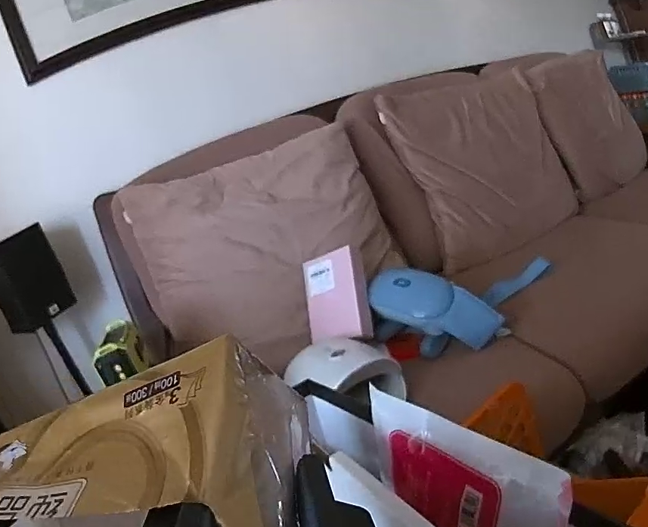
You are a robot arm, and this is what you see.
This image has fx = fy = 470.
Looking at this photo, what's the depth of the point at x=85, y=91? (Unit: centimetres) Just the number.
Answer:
105.7
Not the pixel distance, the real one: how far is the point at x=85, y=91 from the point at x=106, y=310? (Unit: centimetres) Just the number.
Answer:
59.4
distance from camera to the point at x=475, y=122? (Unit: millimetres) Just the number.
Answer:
1191
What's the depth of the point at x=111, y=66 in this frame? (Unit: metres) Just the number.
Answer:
1.078
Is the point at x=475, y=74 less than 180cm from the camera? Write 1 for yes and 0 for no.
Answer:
1
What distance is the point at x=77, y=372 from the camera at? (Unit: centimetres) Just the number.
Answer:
98.4
